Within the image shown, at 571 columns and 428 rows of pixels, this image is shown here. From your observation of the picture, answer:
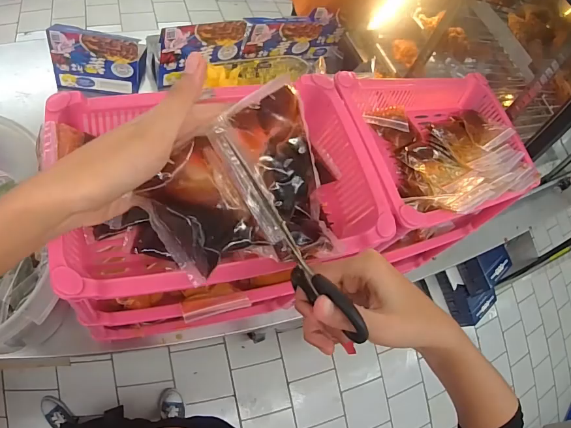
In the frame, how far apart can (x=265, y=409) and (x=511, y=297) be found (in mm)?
1461

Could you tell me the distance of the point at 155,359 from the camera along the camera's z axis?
51.02 inches

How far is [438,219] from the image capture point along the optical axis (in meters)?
0.383

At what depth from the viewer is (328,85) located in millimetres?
414

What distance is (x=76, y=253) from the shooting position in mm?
309

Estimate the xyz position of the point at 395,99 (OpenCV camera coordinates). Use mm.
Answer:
(156, -145, 518)

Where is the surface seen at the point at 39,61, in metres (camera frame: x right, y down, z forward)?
(-0.528, -0.329, 0.711)

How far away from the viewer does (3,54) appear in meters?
0.685

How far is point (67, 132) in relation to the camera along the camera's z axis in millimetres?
299

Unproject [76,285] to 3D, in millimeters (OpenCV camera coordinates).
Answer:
(-143, 55, 253)

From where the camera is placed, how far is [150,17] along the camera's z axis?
1973 millimetres

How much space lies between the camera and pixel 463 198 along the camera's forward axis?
16.15 inches

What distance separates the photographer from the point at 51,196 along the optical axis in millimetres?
186
